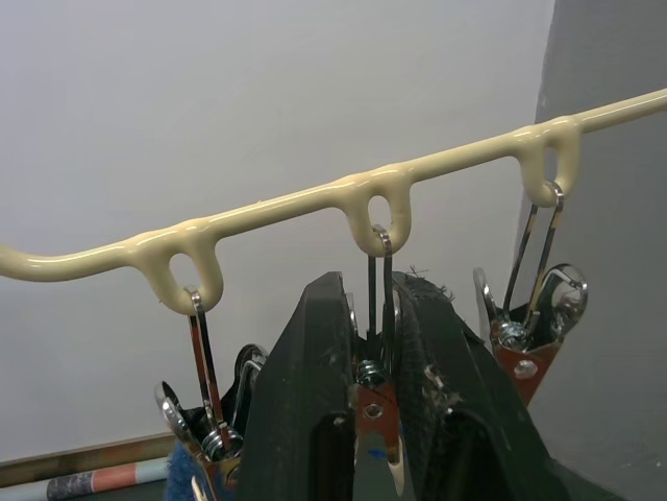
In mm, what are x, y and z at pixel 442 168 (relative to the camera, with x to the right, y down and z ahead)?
(27, -19, 100)

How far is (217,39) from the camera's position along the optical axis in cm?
67.6

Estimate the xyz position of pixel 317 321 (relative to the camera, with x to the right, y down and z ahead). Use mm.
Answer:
(-3, 14, 77)

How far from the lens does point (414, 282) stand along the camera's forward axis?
88 mm

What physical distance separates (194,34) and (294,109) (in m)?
0.201

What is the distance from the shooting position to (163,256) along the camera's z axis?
93 mm

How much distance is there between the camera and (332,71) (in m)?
0.732

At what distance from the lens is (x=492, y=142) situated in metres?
0.103

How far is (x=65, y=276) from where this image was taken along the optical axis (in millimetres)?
89

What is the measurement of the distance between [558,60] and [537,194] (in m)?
0.789

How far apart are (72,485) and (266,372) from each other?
1086 mm

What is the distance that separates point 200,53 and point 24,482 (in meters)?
0.988

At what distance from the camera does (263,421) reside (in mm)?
62

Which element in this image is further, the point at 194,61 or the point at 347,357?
the point at 194,61

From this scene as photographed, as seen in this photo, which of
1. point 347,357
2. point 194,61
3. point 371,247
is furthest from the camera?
point 194,61

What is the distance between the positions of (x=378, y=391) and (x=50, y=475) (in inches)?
44.71

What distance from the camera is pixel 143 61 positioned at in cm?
66.9

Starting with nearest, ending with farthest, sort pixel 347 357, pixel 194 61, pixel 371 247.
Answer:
pixel 347 357 → pixel 371 247 → pixel 194 61

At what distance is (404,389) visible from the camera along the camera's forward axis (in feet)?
0.244

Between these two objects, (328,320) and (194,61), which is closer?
(328,320)

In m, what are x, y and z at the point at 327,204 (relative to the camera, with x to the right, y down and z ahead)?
(-0.001, -0.010, 0.094)

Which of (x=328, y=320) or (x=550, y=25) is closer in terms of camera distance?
(x=328, y=320)

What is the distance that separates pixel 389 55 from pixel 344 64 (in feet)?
0.276
